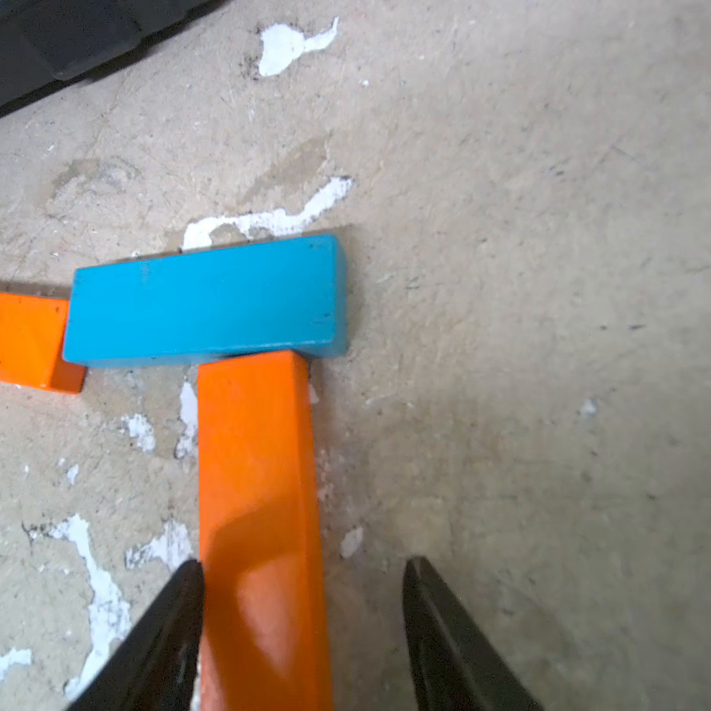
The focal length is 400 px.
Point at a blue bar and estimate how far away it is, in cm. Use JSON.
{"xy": [207, 304], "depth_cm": 11.5}
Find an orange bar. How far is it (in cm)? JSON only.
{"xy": [259, 461], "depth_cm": 10.0}
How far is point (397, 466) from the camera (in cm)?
10.5
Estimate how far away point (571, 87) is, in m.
0.11
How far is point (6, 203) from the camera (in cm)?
17.5
